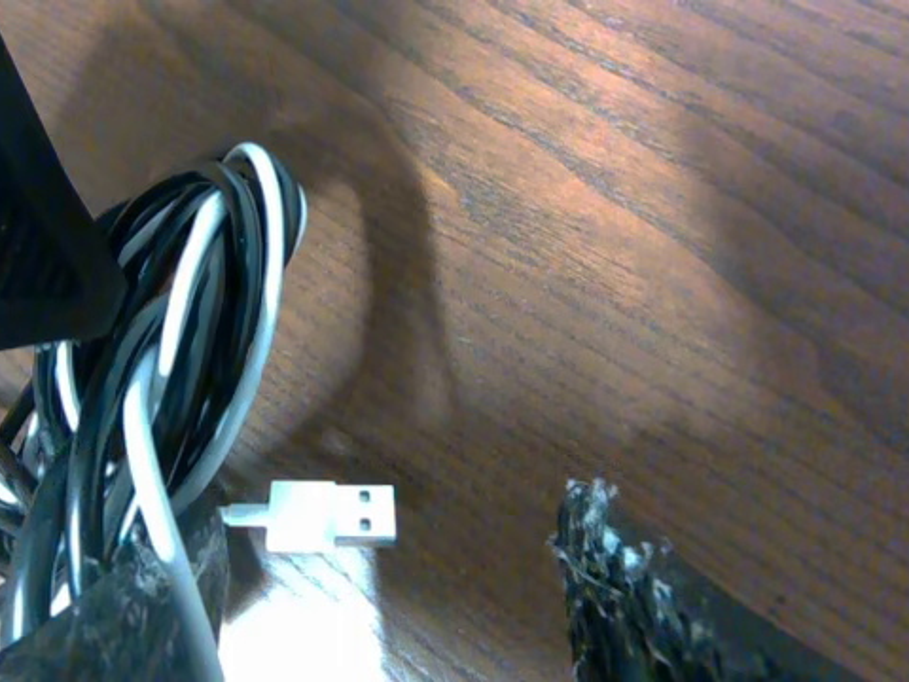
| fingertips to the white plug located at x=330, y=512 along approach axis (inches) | 1 |
